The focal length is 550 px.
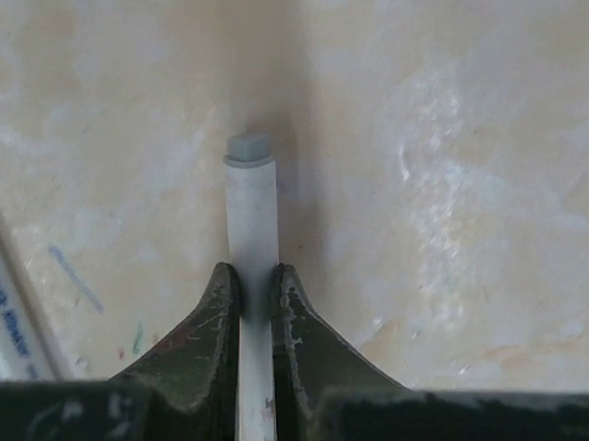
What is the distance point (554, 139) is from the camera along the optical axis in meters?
0.142

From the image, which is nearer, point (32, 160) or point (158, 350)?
point (158, 350)

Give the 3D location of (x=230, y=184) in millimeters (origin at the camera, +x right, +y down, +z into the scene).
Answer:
(-16, -9, 135)

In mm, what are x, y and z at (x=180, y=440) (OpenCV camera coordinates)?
(-9, 18, 45)

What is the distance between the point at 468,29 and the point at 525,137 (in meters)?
0.032

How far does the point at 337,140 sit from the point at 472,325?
0.219ft

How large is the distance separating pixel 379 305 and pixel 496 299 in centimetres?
3.3

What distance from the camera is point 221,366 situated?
0.274ft

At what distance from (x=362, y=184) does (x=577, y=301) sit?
70 millimetres

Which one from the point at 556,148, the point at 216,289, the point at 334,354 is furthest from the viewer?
the point at 556,148

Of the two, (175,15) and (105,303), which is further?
(105,303)

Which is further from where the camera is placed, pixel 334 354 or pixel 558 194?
pixel 558 194

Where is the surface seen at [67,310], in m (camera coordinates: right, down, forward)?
(-0.068, 0.027, 0.161)

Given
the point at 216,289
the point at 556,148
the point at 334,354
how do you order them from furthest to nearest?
1. the point at 556,148
2. the point at 216,289
3. the point at 334,354

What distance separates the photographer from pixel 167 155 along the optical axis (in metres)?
0.146

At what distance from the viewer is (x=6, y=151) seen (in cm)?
14.7

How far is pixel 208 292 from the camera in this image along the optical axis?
11.8 centimetres

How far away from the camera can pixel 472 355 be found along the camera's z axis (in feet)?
0.532

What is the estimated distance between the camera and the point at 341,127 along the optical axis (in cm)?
14.2

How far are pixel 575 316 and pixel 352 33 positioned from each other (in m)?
0.101

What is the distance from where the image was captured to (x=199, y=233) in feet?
0.501

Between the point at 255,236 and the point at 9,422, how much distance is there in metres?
0.104

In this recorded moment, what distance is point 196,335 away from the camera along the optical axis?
94 mm
